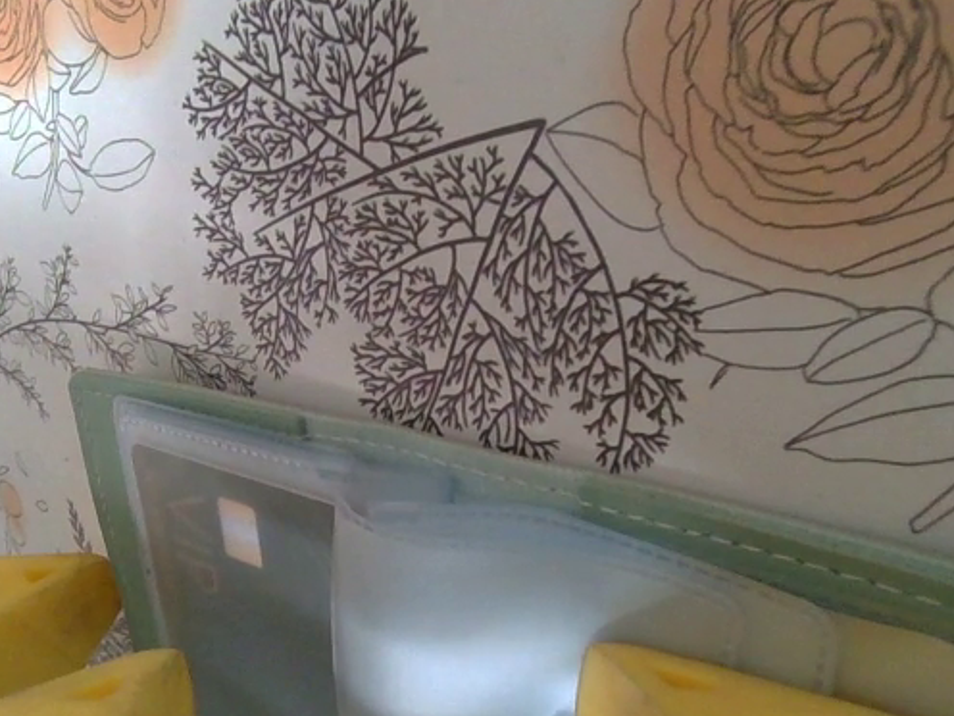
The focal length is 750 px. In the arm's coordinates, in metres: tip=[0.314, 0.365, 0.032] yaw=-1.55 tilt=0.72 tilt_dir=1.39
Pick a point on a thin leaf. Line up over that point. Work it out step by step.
Thin leaf: pixel (935, 418)
Spot straight below the gripper: (420, 657)
Error right in the image ≈ 0.048 m
Error up in the image ≈ 0.039 m
Image right, in the arm's axes = (cos(yaw), sin(yaw)) = (cos(-1.55), sin(-1.55)) = (0.021, -1.000)
Image up, in the arm's axes = (-sin(yaw), cos(yaw)) = (1.000, 0.021)
Move = error right · image right + error up · image up = 0.048 · (0.021, -1.000) + 0.039 · (1.000, 0.021) = (0.040, -0.047) m
New position = tip + move = (0.314, 0.365) + (0.040, -0.047) = (0.354, 0.318) m
Distance to move = √(0.040² + (-0.047)²) = 0.062 m
Lined up before moving (within 0.02 m)? 0.062 ≥ 0.02, so no
